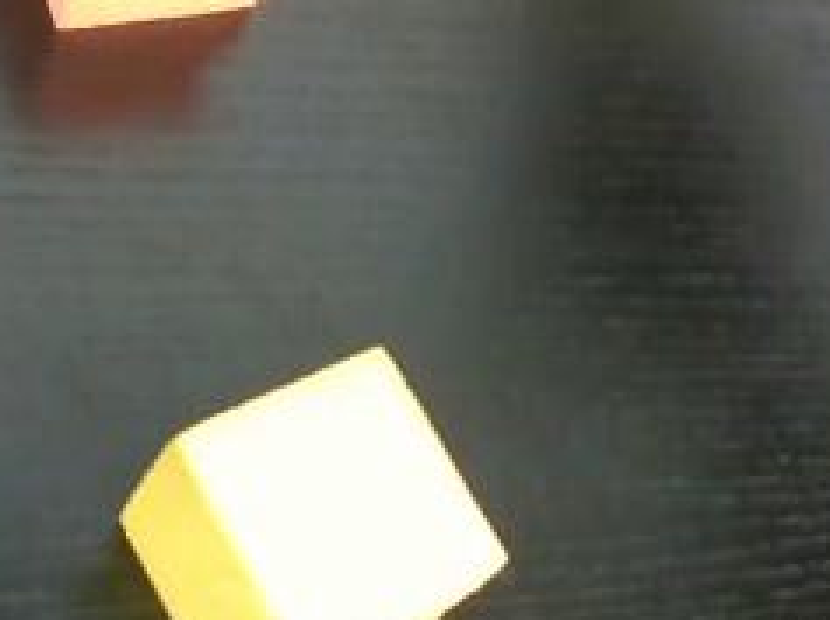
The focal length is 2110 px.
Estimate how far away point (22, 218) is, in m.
0.345
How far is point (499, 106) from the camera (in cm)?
38.0
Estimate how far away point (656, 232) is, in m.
0.378
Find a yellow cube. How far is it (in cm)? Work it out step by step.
Location: (316, 530)
Edges: (161, 606), (450, 455)
Apparent span = sqrt((450 - 161)^2 + (606 - 455)^2) = 326 px
True span ≈ 5.0 cm
Distance = focal length * true span / apparent span = 2110 * 5.0 / 326 = 32.4 cm
